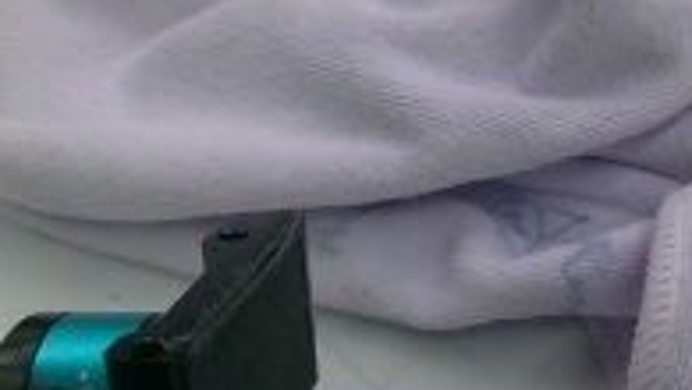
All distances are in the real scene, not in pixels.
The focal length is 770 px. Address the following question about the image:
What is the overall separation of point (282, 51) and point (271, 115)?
15 millimetres

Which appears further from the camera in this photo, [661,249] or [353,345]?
[353,345]

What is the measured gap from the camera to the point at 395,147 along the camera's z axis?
0.175m

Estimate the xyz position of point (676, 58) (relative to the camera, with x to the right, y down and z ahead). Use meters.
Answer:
(0.071, -0.030, 0.158)

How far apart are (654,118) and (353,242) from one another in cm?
7.4

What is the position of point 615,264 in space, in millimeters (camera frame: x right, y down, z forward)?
(57, 15, 157)

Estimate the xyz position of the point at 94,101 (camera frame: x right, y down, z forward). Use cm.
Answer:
(-5.9, -2.2, 20.1)

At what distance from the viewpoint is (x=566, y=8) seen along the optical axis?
0.545 feet

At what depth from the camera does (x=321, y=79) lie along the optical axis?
183mm

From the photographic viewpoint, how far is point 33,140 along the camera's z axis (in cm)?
18.9

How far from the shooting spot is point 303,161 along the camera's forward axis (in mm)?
177

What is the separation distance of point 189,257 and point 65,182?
0.102ft

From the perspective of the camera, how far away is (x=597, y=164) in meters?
0.178

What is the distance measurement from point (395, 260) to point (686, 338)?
2.75 inches

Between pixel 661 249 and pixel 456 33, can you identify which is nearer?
pixel 661 249

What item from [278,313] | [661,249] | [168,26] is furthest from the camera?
[168,26]

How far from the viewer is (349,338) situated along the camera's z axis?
0.593 feet

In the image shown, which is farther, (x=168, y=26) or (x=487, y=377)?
(x=168, y=26)

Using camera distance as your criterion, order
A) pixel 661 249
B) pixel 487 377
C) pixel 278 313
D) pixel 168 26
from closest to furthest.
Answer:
pixel 278 313 < pixel 661 249 < pixel 487 377 < pixel 168 26

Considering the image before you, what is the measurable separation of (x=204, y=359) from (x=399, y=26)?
0.122m

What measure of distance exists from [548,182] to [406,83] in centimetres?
4.2

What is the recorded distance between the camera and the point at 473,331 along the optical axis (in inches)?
7.01

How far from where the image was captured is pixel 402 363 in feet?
0.576
